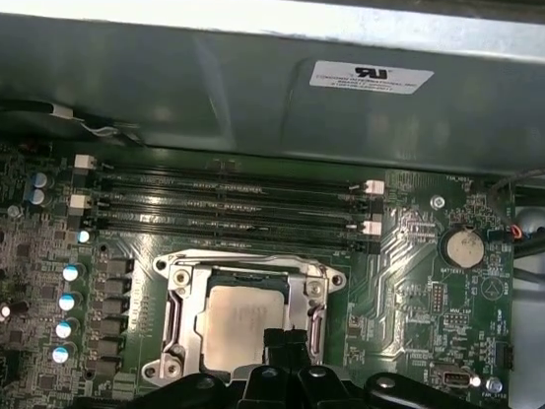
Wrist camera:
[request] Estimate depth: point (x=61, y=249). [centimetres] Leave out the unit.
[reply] 20.5
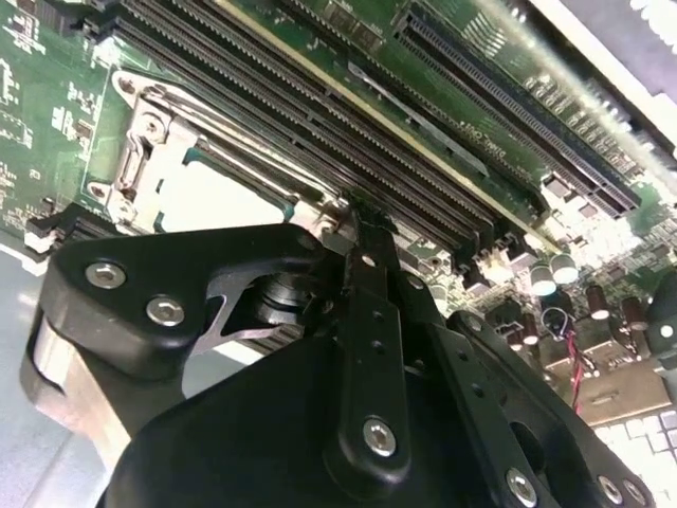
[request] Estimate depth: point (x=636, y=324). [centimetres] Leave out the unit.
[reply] 15.7
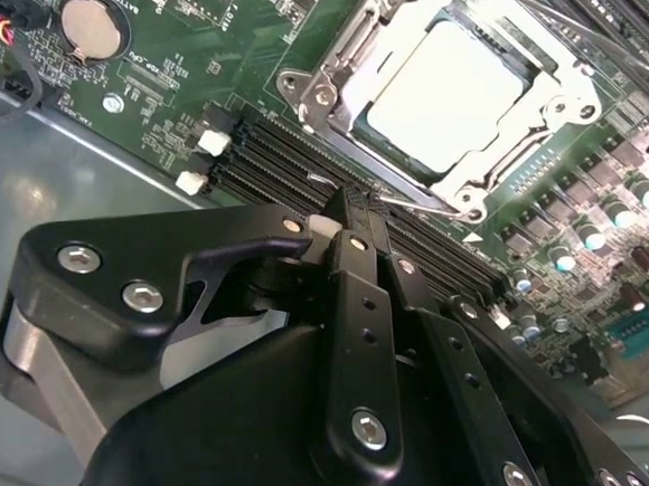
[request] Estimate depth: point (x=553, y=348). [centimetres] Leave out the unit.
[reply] 23.5
